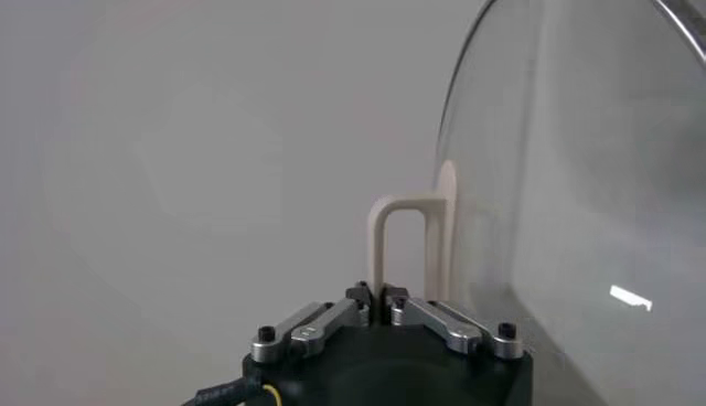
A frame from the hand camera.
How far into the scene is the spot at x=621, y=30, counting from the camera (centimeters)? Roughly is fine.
~33 centimeters.
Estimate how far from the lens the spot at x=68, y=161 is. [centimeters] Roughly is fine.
~56 centimeters.
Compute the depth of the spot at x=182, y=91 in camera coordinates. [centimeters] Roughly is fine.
~53 centimeters.
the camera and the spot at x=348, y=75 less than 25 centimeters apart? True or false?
False.
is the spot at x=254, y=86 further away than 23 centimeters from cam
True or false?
True.
